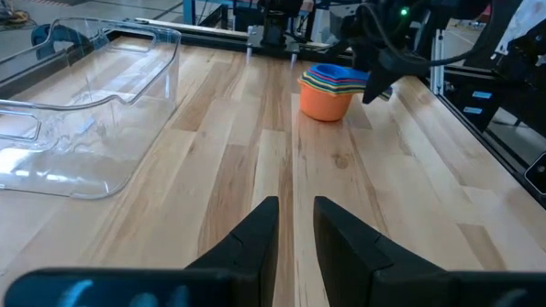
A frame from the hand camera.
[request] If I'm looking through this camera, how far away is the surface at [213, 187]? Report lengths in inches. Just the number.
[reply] 12.9
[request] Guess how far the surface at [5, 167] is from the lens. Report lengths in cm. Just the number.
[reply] 31.1
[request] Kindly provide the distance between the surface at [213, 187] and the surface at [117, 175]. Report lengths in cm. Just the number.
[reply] 10.6
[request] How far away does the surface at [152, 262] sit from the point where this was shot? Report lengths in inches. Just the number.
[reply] 9.6
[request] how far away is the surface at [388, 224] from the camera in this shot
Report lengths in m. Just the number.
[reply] 0.312
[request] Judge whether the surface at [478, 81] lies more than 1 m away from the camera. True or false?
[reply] False
